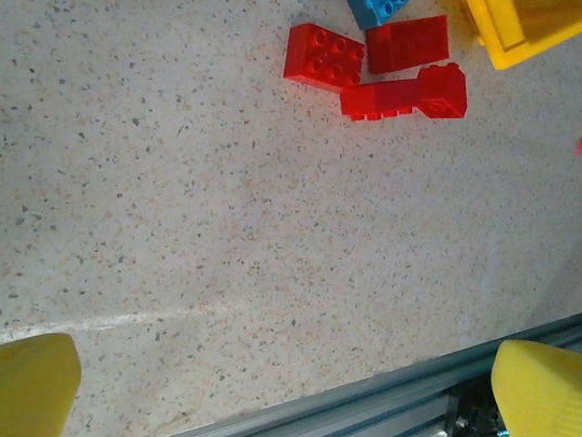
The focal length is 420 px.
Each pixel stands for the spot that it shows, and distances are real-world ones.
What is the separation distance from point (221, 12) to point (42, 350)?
209mm

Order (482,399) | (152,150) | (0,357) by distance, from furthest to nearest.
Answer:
(482,399)
(152,150)
(0,357)

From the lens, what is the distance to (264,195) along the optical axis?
272mm

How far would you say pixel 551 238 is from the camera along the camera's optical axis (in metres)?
0.527

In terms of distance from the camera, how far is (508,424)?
3.57 inches

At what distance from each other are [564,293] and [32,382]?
0.658 m

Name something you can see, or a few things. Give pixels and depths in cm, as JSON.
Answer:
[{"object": "yellow bin", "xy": [505, 41], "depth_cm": 33.4}]

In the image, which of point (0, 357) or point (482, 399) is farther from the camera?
point (482, 399)

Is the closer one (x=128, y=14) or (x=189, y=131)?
(x=128, y=14)

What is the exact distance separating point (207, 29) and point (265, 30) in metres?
0.039

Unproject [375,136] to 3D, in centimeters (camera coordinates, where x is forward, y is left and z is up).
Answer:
(32.1, -6.5, 6.3)

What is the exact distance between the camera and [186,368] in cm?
26.2

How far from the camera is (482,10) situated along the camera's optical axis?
0.317m

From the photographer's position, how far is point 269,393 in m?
0.306

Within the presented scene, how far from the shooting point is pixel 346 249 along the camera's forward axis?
32.4cm

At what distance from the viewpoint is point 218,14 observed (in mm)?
232

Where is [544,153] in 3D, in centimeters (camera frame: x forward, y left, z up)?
(48.0, -28.9, 7.4)

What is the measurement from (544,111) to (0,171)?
1.666 ft
